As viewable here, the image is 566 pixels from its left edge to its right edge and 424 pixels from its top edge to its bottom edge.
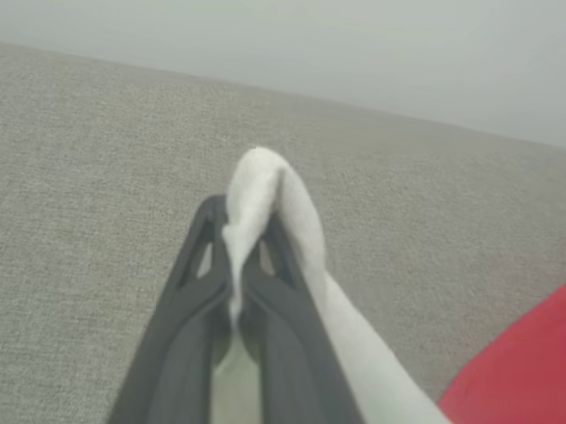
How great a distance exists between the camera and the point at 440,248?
31.0cm

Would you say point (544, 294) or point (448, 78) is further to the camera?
point (448, 78)

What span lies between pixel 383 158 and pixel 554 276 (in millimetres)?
136

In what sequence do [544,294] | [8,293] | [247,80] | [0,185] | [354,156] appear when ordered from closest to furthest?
[8,293] → [0,185] → [544,294] → [354,156] → [247,80]

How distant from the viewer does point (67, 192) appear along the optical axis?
26.3cm

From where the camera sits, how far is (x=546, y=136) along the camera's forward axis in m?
0.716

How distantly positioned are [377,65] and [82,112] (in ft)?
1.293

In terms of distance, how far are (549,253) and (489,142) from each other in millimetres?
164

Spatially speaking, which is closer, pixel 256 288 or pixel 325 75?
pixel 256 288

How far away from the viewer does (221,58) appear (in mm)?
584

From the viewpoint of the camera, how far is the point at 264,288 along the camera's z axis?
0.079 m

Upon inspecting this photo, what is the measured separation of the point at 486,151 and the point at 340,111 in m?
0.133

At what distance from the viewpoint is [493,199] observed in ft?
1.241

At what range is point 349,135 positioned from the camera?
40.2 centimetres

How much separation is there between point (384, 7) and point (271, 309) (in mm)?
567

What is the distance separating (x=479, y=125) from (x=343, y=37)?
0.234m

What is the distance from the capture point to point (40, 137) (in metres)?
0.294

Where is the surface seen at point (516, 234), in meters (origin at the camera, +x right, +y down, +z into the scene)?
(0.153, 0.014, 0.346)

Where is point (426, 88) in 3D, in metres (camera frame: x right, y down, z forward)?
(0.179, -0.157, 0.645)

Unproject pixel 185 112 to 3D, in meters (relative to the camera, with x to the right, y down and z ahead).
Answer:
(-0.073, -0.074, 0.371)

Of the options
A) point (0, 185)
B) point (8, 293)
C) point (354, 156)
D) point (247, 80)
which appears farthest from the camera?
point (247, 80)

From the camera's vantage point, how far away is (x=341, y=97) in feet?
2.088

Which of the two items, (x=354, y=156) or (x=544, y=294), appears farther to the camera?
(x=354, y=156)
